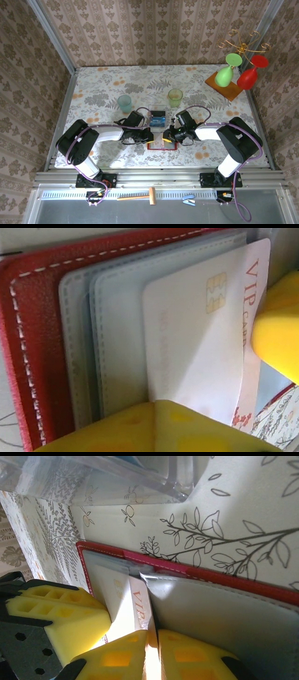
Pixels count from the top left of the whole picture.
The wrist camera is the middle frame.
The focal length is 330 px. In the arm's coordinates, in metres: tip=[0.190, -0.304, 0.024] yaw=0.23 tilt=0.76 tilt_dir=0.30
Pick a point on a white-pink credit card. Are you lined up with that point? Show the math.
White-pink credit card: pixel (200, 322)
Spot straight below the gripper: (131, 400)
Gap right in the image ≈ 0.019 m
Gap up in the image ≈ 0.023 m
Image right, in the arm's axes = (cos(yaw), sin(yaw)) = (cos(0.23), sin(0.23)) = (0.974, 0.228)
Image up, in the arm's axes = (-sin(yaw), cos(yaw)) = (-0.228, 0.974)
Move = gap right × image right + gap up × image up = 0.019 × (0.974, 0.228) + 0.023 × (-0.228, 0.974) = (0.013, 0.027) m
Goal = tip + move = (0.190, -0.304) + (0.013, 0.027) = (0.203, -0.277) m
Length of the move = √(0.013² + 0.027²) = 0.030 m
Lined up (within 0.02 m)? 0.030 ≥ 0.02, so no
